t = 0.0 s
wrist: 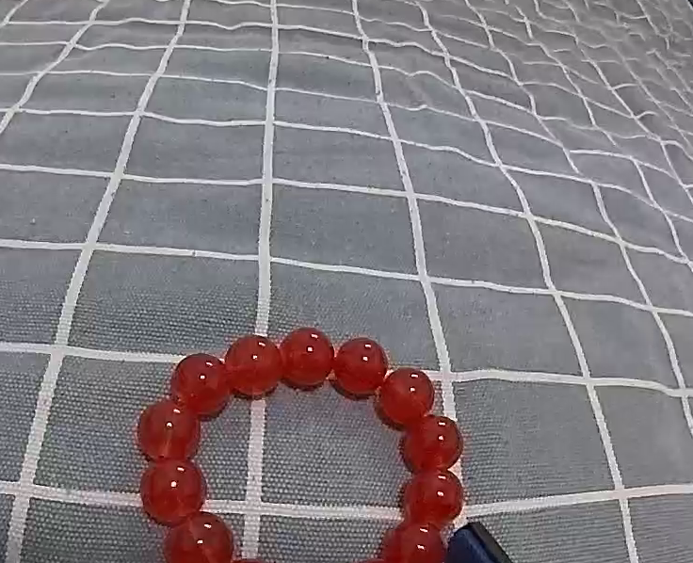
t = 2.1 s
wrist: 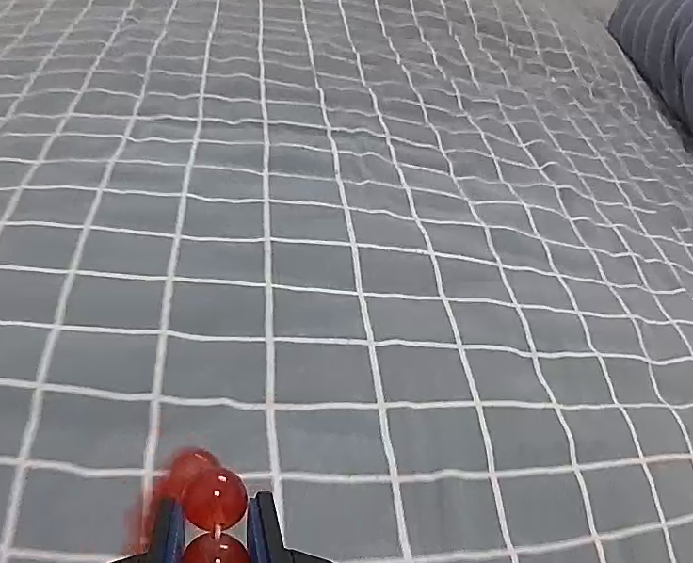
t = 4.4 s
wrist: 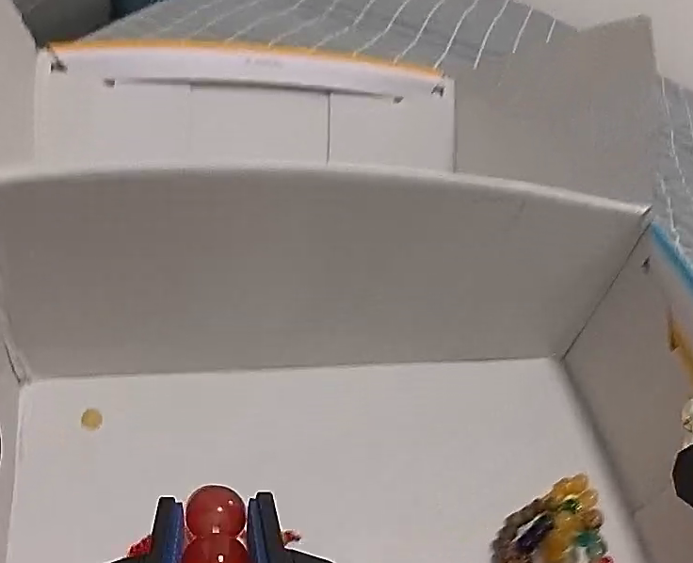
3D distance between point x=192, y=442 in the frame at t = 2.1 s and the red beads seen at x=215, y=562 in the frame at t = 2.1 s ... 11.9 cm.
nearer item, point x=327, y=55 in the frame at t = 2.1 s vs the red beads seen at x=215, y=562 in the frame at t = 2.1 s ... The red beads seen at x=215, y=562 in the frame at t = 2.1 s.
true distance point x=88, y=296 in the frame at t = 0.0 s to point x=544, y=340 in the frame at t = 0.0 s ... 13.3 cm.
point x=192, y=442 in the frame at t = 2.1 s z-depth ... 21.6 cm.
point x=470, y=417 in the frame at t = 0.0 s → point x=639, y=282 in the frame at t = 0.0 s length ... 11.7 cm.
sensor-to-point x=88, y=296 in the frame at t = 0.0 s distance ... 13.9 cm.
